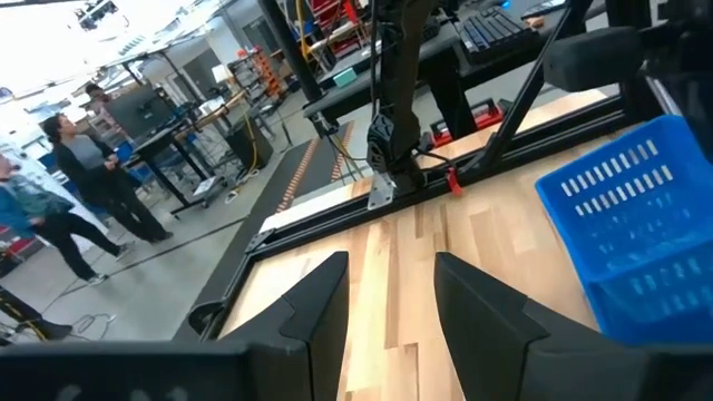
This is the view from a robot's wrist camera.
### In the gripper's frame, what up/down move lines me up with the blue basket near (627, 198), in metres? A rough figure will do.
0.06 metres down

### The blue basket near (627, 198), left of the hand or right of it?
Right

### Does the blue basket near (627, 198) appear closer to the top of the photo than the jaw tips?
Yes

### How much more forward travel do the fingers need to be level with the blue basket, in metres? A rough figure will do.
0.23 metres

